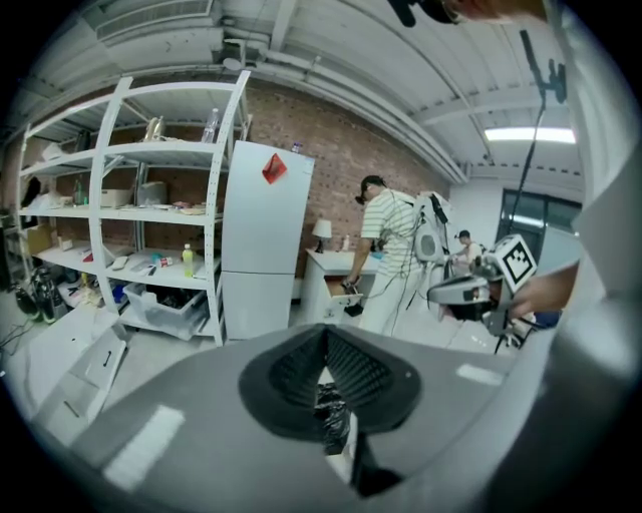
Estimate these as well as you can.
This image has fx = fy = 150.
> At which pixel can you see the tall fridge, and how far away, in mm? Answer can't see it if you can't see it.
263,241, 984 millimeters
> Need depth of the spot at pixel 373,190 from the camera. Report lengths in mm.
1118 millimeters
